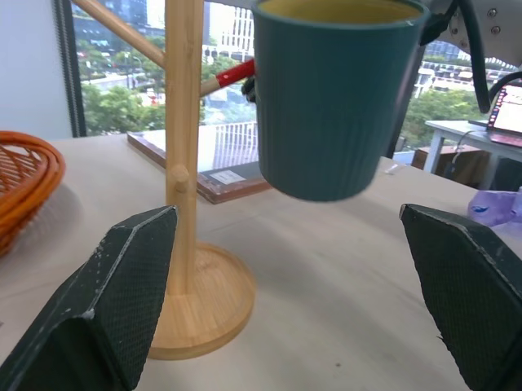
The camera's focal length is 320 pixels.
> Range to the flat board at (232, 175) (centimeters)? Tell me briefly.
From the lens, the flat board at (232, 175) is about 48.9 centimeters away.
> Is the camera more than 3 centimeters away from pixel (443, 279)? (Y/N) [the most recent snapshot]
Y.
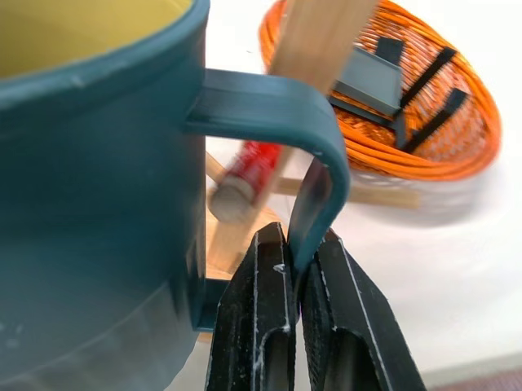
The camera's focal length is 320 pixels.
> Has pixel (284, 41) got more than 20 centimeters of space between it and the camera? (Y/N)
N.
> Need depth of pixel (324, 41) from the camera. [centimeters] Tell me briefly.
The range from the camera to pixel (324, 41) is 8.4 centimeters.
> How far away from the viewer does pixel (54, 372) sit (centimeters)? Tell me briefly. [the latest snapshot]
Seen from the camera, pixel (54, 372) lies at a depth of 7.0 centimeters.
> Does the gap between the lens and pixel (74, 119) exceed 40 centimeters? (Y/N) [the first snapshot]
Y.
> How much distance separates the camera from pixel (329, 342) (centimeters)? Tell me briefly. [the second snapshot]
In camera coordinates, pixel (329, 342) has a depth of 6.1 centimeters.
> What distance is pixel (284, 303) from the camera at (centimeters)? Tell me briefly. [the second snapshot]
Pixel (284, 303) lies at roughly 6.3 centimeters from the camera.
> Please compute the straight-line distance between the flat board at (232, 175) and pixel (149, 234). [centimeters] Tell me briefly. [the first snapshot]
The 3D distance between the flat board at (232, 175) and pixel (149, 234) comes to 41.4 centimeters.
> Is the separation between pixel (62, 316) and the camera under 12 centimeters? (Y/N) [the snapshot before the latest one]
Y.
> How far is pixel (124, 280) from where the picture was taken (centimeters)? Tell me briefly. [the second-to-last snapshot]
Pixel (124, 280) has a depth from the camera of 6.4 centimeters.
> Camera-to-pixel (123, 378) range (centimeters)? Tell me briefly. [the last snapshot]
Seen from the camera, pixel (123, 378) lies at a depth of 8.6 centimeters.
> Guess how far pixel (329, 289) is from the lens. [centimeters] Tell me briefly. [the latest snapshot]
The camera sees pixel (329, 289) at a depth of 6.6 centimeters.
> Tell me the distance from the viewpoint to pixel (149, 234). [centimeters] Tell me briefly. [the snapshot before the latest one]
Pixel (149, 234) is at a depth of 7.7 centimeters.
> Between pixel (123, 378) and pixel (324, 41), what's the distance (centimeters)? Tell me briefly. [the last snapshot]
Measured point to point, pixel (123, 378) and pixel (324, 41) are 10.5 centimeters apart.
